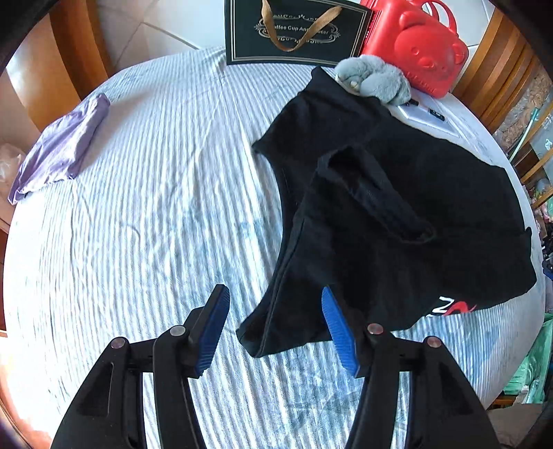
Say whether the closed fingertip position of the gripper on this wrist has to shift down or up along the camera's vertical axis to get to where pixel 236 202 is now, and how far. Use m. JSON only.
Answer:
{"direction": "up", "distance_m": 0.065}

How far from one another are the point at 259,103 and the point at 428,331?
0.357m

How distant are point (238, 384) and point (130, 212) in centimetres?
20.0

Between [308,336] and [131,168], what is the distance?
0.883 ft

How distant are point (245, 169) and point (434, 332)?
26.5cm

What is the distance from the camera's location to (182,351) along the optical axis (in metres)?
0.064

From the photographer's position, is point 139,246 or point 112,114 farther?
point 112,114

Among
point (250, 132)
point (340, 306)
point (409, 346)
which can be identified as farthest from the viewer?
point (250, 132)

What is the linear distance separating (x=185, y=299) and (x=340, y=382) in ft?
0.482

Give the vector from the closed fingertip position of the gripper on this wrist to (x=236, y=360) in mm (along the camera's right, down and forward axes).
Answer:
(-30, 64, 13)

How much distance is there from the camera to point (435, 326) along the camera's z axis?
0.156m

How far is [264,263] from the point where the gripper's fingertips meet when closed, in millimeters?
48

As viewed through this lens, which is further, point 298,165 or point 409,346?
point 298,165

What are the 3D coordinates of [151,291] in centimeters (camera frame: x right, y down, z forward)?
(-11.1, 5.1, 16.4)

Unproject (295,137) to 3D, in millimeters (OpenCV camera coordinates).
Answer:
(24, -111, 225)

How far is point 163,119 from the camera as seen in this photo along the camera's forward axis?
249mm

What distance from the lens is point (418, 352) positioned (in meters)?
0.061

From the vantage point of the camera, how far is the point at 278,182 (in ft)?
0.652

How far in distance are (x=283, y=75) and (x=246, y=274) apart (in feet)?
1.165

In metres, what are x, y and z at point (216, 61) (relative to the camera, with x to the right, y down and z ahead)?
(-0.122, -0.367, 0.329)

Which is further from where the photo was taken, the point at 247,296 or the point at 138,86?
the point at 138,86

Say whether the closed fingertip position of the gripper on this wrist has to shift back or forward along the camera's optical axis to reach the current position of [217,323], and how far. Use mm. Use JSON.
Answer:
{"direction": "back", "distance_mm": 41}

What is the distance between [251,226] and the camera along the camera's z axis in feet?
0.624

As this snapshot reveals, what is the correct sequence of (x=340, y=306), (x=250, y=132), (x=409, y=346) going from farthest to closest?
1. (x=250, y=132)
2. (x=340, y=306)
3. (x=409, y=346)

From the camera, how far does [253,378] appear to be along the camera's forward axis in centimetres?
13.9

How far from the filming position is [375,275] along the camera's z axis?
152mm

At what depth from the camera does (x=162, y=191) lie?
20.5 cm
